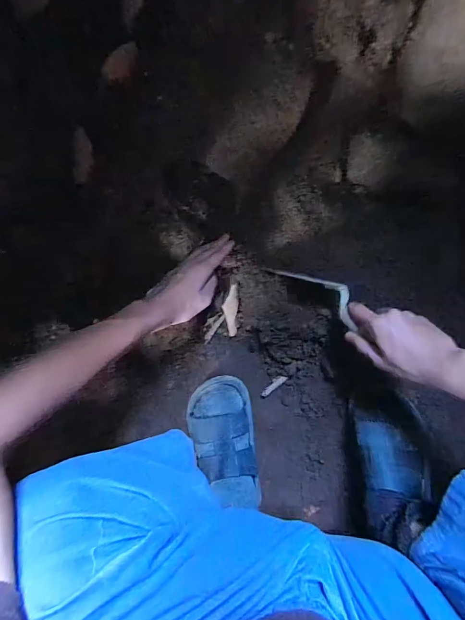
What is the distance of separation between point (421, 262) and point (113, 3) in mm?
552

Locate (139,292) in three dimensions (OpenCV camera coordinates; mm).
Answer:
(-134, -25, 507)

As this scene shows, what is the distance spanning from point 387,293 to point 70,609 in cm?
57.6

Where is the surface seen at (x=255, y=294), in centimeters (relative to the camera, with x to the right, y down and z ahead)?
(3.6, -2.5, 56.2)

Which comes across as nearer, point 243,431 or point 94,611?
point 94,611

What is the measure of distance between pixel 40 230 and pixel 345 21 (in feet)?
1.44

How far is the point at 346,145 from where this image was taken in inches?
22.26

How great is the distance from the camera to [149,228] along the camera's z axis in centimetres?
47.6

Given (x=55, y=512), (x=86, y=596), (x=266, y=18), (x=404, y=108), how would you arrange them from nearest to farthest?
(x=86, y=596) → (x=55, y=512) → (x=266, y=18) → (x=404, y=108)

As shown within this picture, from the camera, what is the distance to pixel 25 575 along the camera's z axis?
19.4 centimetres

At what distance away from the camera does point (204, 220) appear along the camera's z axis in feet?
1.70

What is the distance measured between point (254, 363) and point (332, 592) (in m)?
0.32

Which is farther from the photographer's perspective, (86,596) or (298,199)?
(298,199)

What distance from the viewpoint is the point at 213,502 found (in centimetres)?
42.5

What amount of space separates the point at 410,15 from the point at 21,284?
1.910 feet

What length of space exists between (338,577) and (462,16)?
2.355ft

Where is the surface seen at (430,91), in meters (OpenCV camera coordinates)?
(0.284, -0.313, 0.504)

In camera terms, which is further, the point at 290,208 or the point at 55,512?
the point at 290,208

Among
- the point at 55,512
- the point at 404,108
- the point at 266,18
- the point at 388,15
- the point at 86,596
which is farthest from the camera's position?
the point at 404,108

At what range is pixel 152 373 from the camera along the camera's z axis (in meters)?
0.59

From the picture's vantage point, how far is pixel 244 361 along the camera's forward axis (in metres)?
0.61

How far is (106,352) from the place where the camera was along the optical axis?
1.196 ft

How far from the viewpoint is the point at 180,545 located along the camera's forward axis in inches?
11.90
